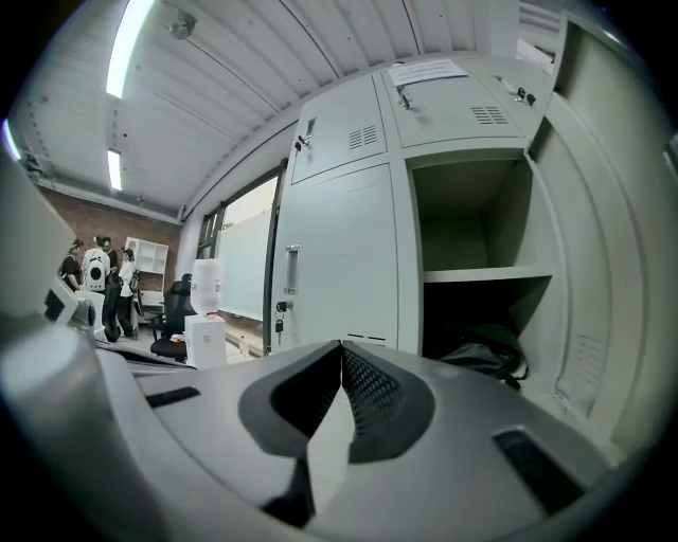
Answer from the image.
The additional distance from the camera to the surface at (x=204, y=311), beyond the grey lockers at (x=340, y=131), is 0.676 m.
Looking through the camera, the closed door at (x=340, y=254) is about 0.296 m away.
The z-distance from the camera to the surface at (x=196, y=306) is 1.008 m.
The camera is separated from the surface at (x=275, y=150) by 1.565 m.
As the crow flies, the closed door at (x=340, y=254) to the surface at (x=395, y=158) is 0.220 m.
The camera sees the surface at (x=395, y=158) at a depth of 0.271 m.
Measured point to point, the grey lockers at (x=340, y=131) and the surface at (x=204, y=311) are 1.484 m apart.
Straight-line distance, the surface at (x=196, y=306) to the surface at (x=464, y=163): 1.709 m.
